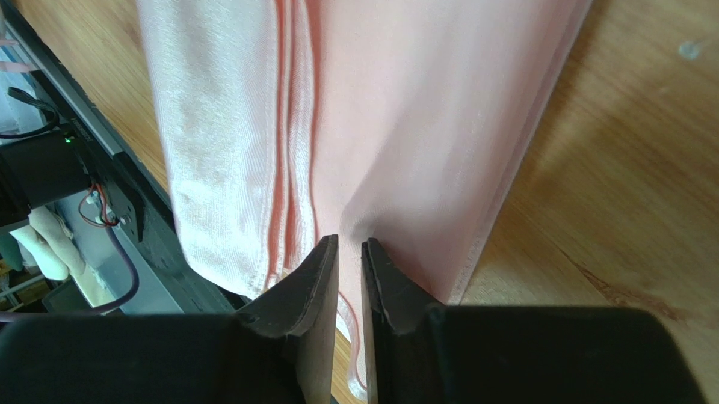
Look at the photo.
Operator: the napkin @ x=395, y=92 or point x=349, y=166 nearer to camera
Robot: the napkin @ x=395, y=92
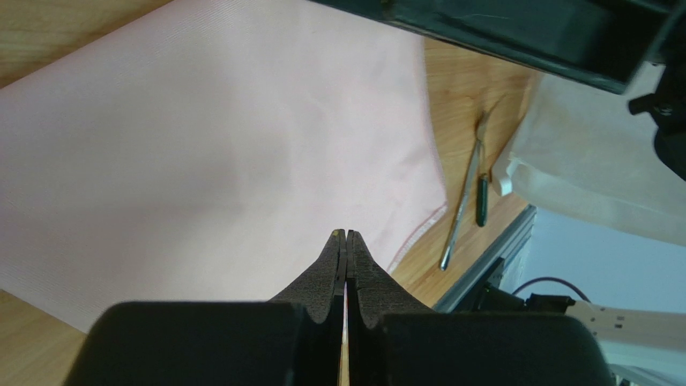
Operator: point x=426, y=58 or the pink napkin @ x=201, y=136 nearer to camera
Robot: the pink napkin @ x=201, y=136
